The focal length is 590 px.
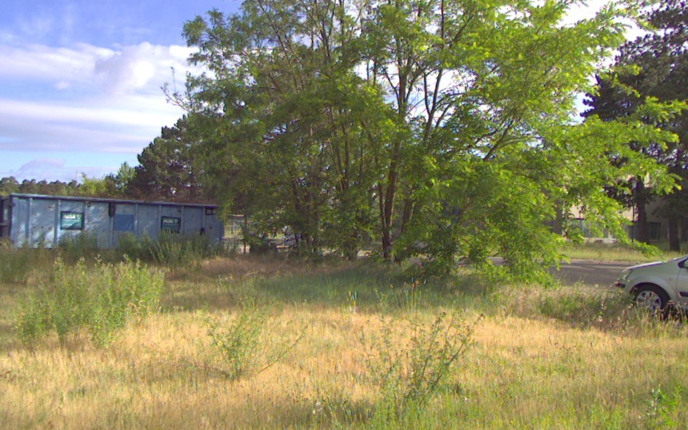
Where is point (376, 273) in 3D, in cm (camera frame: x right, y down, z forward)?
(62, 115, 1234)

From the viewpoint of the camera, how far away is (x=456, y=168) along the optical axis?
35.1ft

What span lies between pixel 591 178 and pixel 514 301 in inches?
107

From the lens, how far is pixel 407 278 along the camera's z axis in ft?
39.7

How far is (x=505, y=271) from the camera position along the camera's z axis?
12961 millimetres

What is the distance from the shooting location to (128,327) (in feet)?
23.5

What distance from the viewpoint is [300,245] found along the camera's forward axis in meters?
14.8

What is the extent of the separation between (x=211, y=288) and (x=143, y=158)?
229 ft

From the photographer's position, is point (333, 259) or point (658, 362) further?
point (333, 259)

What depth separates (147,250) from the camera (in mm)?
15110

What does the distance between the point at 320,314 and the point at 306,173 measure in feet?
30.3

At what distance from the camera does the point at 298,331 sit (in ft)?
25.8

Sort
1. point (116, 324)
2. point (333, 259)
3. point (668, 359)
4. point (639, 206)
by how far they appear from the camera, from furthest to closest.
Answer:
point (639, 206)
point (333, 259)
point (668, 359)
point (116, 324)

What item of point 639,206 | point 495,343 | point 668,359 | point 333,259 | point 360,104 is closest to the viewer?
point 668,359

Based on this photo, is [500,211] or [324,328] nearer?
[324,328]

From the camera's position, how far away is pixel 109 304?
288 inches

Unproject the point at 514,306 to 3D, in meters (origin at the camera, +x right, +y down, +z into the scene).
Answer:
(2.82, 1.49, 10.51)

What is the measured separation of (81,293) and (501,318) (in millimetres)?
6314

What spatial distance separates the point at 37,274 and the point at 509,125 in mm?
10187

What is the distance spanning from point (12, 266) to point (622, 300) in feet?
35.7

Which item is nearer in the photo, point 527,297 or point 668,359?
point 668,359

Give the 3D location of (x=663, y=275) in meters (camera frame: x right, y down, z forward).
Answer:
(5.28, 0.98, 10.81)

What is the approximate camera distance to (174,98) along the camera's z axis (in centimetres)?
1843
